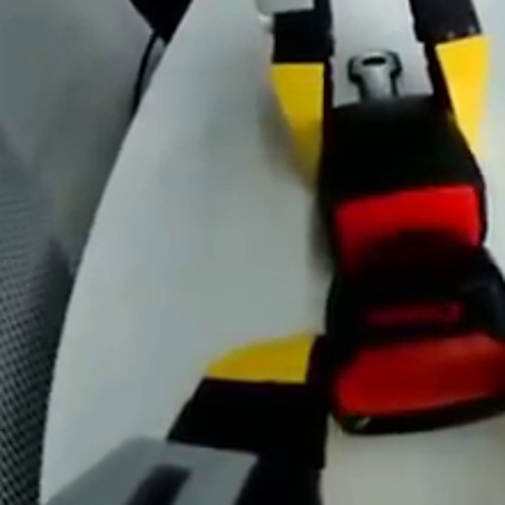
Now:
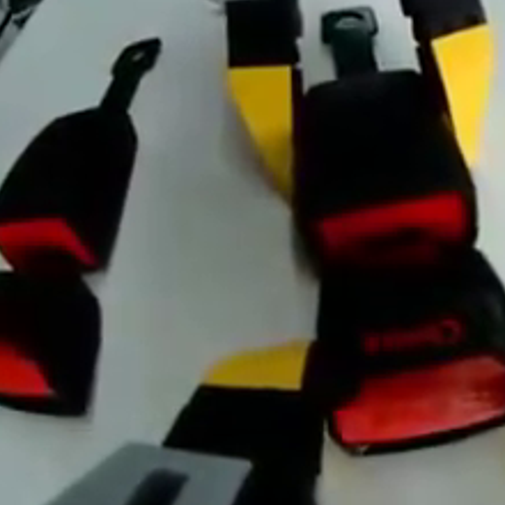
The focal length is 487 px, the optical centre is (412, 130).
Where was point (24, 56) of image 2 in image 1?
[193, 63]
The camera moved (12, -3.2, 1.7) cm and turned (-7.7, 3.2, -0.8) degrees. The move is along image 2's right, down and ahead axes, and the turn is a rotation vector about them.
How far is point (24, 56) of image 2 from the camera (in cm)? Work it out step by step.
In image 1: (193, 63)
Lens distortion: too large to triangulate
Depth by eye ≈ 26.8 cm
